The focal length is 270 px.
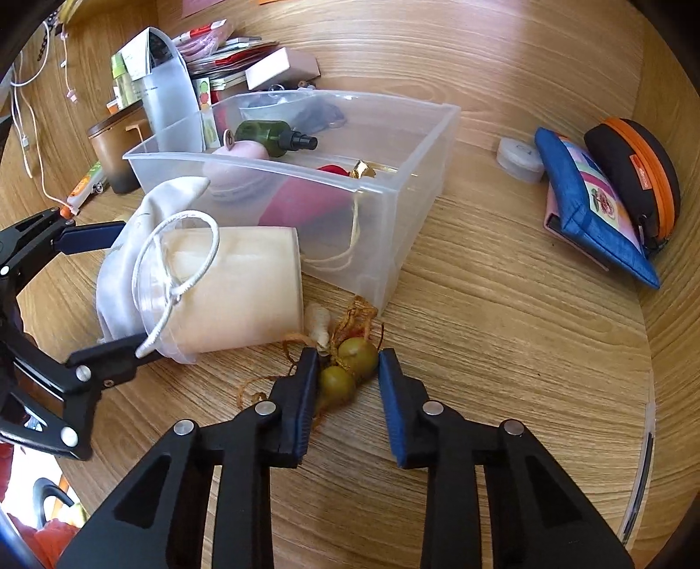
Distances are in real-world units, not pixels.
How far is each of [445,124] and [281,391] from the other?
167mm

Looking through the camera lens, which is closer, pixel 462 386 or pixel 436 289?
pixel 462 386

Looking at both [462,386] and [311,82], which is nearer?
[462,386]

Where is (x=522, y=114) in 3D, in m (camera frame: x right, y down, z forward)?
(0.217, -0.217, 0.225)

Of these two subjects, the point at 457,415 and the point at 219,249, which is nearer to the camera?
the point at 457,415

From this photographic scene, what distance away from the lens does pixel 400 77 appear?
25.9 cm

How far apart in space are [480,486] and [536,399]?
2.20 inches

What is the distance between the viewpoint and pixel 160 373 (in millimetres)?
123

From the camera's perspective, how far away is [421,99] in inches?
10.70

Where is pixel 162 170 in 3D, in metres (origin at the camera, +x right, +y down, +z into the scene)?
(-0.134, -0.088, 0.148)

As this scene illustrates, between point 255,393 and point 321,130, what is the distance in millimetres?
245

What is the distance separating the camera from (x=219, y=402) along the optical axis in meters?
0.12

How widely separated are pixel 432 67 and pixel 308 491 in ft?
1.32

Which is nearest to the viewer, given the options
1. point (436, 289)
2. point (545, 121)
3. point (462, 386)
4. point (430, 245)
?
point (462, 386)

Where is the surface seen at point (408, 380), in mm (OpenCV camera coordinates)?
(23, 33, 96)

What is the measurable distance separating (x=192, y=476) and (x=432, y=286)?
0.15 metres

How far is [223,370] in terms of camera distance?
0.413ft

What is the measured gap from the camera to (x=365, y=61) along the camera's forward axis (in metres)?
0.26

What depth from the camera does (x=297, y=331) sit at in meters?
0.11

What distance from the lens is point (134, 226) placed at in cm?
9.2

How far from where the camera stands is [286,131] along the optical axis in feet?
0.76

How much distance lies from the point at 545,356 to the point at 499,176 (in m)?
0.21

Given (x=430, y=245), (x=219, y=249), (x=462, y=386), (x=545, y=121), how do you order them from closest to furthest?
(x=219, y=249) < (x=462, y=386) < (x=430, y=245) < (x=545, y=121)
